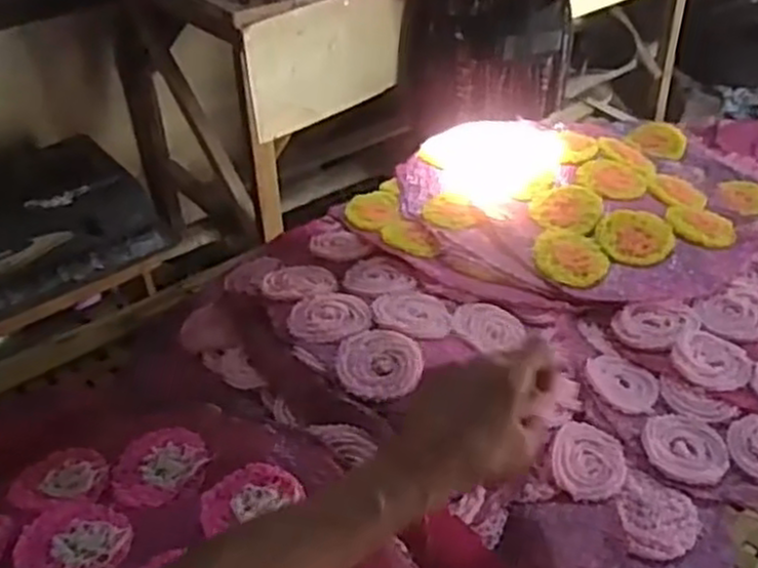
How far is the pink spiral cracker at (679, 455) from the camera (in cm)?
67.3
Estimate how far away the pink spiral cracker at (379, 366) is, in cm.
67.3
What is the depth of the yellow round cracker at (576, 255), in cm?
83.1
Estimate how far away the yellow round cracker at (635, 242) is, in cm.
84.9
